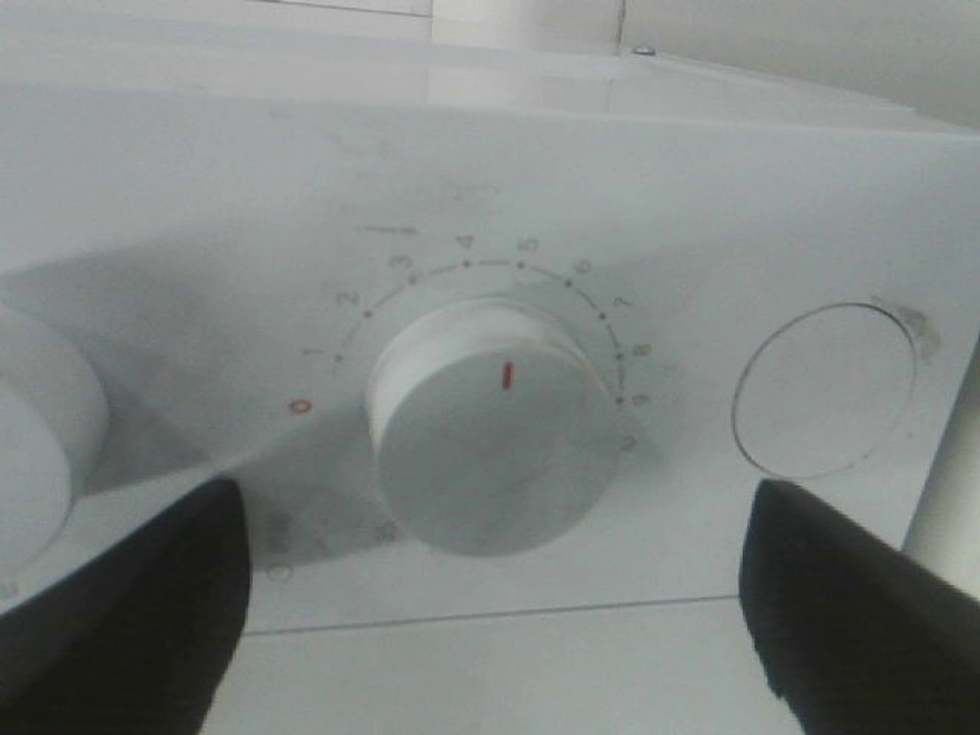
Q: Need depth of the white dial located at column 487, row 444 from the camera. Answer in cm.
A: 10.8 cm
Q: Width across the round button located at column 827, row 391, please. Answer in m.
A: 0.035 m
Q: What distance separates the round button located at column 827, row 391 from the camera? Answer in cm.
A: 13.7 cm
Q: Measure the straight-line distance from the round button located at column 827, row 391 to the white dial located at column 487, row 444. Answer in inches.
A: 2.6 in
